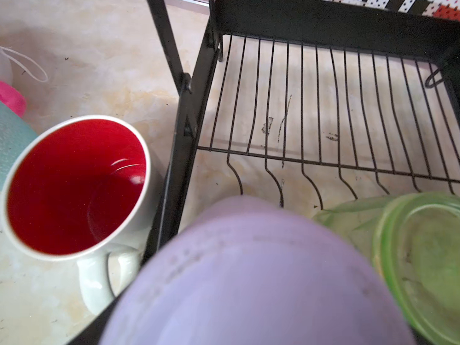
- If the black dish rack @ (444, 101) were pushed a little toward the left edge of the frame, would it get farther from the centre?
- No.
- With columns numbered from the right edge, is the column shift that would bring the black dish rack @ (444, 101) to the centre positive or negative?
- Positive.
